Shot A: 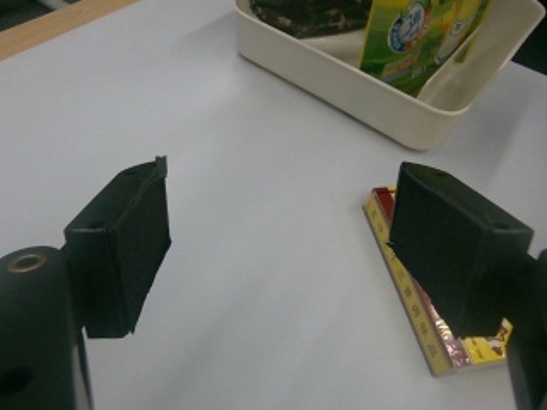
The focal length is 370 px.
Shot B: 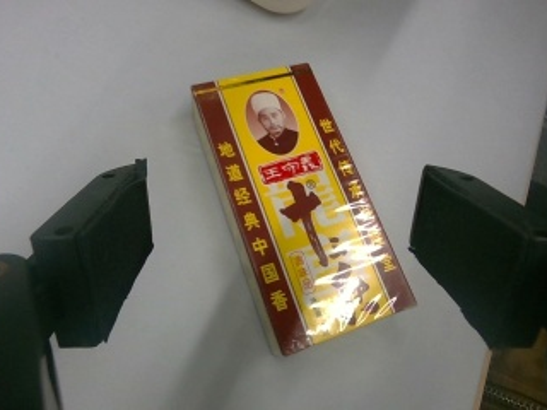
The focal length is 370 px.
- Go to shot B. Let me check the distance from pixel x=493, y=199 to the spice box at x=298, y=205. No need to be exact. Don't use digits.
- seventy-seven millimetres
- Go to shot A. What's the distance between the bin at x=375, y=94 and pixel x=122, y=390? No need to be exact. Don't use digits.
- two hundred sixty-seven millimetres
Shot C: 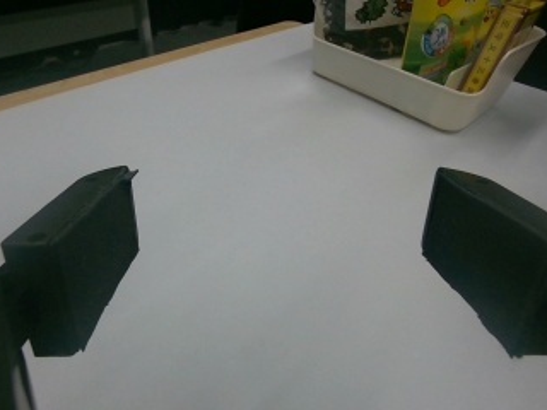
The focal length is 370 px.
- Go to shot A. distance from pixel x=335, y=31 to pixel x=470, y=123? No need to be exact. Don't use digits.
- one hundred fifty-six millimetres
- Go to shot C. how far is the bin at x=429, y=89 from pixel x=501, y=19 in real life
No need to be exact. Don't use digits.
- eighty-seven millimetres
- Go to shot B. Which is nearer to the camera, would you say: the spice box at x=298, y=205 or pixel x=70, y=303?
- pixel x=70, y=303
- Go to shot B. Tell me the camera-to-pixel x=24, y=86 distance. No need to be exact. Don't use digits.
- one hundred seventy-two millimetres
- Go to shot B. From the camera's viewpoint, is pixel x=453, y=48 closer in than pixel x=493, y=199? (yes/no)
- no
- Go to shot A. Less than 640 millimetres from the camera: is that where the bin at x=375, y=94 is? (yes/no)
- yes
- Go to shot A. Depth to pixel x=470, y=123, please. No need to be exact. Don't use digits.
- three hundred sixty-one millimetres
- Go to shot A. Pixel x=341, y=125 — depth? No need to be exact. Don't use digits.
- three hundred thirty-two millimetres
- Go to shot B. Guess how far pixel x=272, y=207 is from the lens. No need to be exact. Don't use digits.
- one hundred fifty-one millimetres
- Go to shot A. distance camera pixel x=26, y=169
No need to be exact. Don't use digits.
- two hundred fifty-five millimetres
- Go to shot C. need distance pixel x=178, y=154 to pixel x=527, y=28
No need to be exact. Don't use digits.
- three hundred eighty-one millimetres
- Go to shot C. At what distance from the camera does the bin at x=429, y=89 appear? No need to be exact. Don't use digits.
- four hundred one millimetres
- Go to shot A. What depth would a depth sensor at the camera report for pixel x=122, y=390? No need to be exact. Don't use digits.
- one hundred eighty-five millimetres
